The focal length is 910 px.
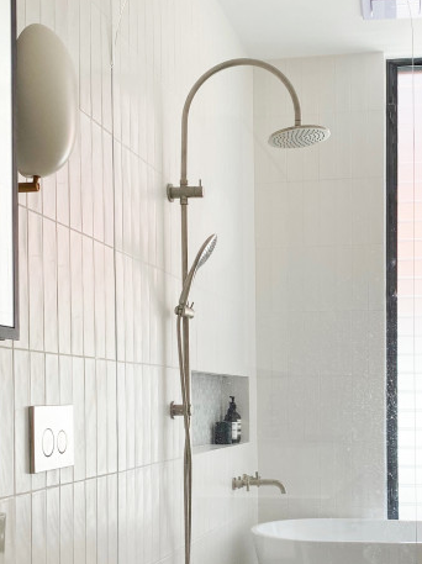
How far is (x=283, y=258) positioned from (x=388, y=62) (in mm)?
650

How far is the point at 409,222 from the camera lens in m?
4.15

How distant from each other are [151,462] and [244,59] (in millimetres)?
1132

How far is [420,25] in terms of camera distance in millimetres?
3832

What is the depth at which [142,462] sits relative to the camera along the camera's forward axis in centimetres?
248

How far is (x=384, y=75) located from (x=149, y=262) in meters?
0.82

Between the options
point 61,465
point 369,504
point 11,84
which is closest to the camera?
point 11,84

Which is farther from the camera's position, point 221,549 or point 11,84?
point 221,549

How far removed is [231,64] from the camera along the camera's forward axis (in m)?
2.58

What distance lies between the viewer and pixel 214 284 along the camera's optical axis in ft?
8.45

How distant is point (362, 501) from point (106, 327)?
831 mm

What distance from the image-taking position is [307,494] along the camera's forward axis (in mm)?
2430

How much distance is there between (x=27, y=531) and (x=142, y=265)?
35.5 inches

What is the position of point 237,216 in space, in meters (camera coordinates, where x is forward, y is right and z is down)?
(2.56, 0.08, -0.18)

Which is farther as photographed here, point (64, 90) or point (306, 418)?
point (306, 418)

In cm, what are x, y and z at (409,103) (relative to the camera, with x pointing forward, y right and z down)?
(249, 53, -48)

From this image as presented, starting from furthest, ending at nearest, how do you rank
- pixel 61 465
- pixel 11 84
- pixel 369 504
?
pixel 369 504 → pixel 61 465 → pixel 11 84

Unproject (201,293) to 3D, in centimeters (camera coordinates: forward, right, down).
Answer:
(259, -2, 3)

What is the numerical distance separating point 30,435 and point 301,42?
1355mm

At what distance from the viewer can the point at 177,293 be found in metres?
2.61

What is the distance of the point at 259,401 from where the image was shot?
98.0 inches

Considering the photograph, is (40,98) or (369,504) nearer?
(40,98)

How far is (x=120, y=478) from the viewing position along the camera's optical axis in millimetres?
2339
